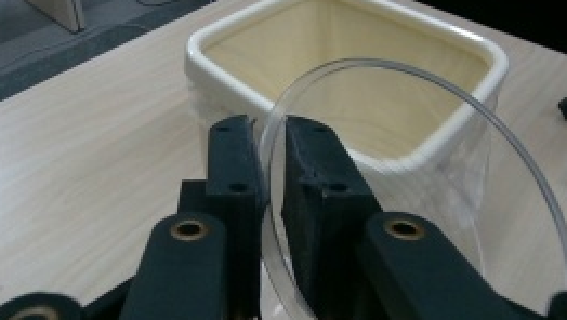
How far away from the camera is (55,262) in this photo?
1.103 feet

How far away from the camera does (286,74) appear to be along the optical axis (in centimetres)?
38.4

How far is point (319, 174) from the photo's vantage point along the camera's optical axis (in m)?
0.09

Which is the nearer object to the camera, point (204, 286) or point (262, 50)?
point (204, 286)

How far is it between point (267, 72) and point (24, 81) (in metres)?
1.49

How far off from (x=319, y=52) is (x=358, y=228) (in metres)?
0.33

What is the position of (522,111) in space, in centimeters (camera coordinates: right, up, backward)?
(24.3, 5.1, -50.7)

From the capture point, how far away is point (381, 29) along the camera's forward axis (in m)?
0.35

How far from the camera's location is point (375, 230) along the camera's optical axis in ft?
0.25

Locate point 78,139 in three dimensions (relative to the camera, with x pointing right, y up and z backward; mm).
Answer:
(-195, 19, -428)

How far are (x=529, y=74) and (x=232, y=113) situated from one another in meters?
0.43

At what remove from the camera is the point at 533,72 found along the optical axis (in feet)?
1.84

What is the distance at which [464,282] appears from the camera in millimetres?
65

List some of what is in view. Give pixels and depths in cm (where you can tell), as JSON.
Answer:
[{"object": "cup", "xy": [423, 191]}, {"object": "bin", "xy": [314, 27], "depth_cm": 37.5}]

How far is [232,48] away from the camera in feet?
1.04

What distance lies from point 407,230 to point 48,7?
2088 mm

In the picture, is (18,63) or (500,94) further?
(18,63)

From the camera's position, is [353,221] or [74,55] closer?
[353,221]
